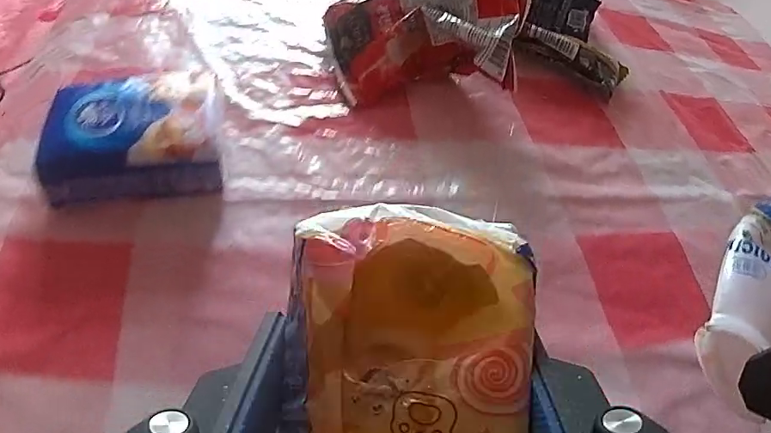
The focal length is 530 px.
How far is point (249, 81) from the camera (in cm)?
24.5
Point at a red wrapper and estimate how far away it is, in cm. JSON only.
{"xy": [396, 37], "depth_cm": 24.6}
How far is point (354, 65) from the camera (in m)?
0.25
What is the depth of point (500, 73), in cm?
23.4
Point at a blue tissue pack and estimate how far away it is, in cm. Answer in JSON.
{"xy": [125, 137], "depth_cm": 17.1}
